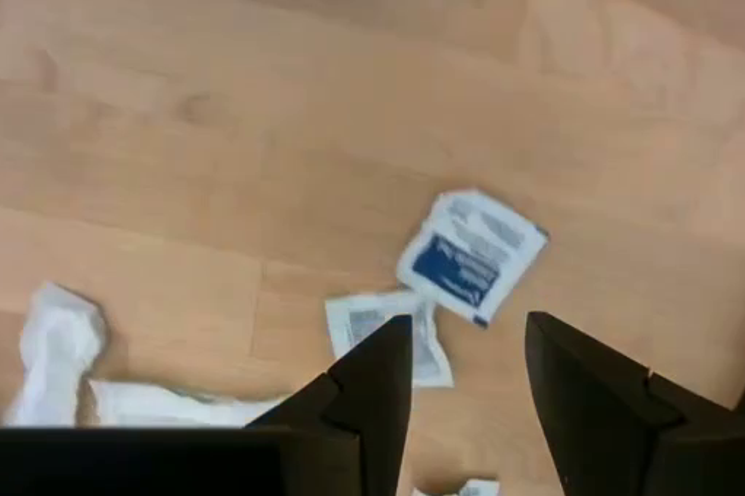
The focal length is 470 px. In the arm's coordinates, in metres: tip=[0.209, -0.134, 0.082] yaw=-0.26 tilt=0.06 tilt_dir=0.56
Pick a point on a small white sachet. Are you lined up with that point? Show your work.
Small white sachet: pixel (476, 245)
Where the gripper would land: (438, 229)
Gap right in the image ≈ 0.015 m
Gap up in the image ≈ -0.006 m
Image right, in the arm's axes = (cos(yaw), sin(yaw)) = (cos(-0.26), sin(-0.26)) = (0.966, -0.257)
Image up, in the arm's axes = (-sin(yaw), cos(yaw)) = (0.257, 0.966)
Move = gap right × image right + gap up × image up = 0.015 × (0.966, -0.257) + (-0.006) × (0.257, 0.966) = (0.013, -0.010) m
New position = tip + move = (0.209, -0.134) + (0.013, -0.010) = (0.222, -0.144) m
Length of the move = √(0.013² + (-0.010)²) = 0.016 m
Lined up (within 0.02 m)? 0.016 < 0.02, so yes
